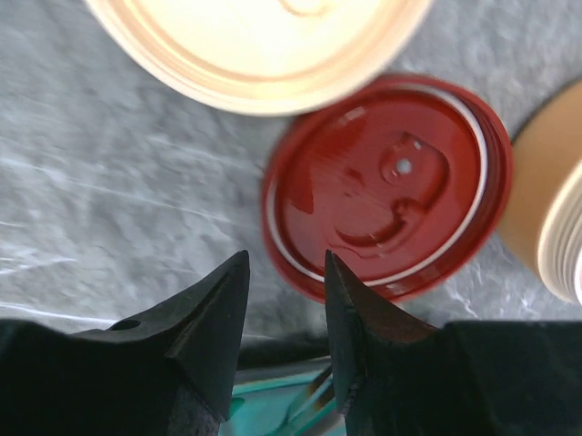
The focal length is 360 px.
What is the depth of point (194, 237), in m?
0.17
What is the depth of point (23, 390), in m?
0.03
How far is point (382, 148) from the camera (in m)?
0.16
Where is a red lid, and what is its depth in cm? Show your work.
Position in the image: (391, 177)
Edge pixels: (269, 251), (506, 131)
Size in the image = sqrt((506 - 269)^2 + (251 - 131)^2) = 266 px
True size: about 11.6 cm
Depth = focal length * true size / size in the image = 360 * 11.6 / 266 = 15.7 cm
